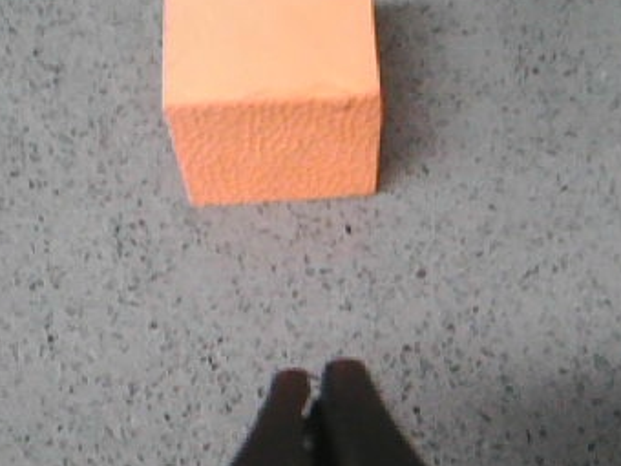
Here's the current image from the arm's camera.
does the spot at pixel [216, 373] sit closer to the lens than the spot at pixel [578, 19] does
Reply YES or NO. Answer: YES.
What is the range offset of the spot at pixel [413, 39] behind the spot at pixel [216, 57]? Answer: 7.2 centimetres.
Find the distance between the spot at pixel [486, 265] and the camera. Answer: 27.5 centimetres.
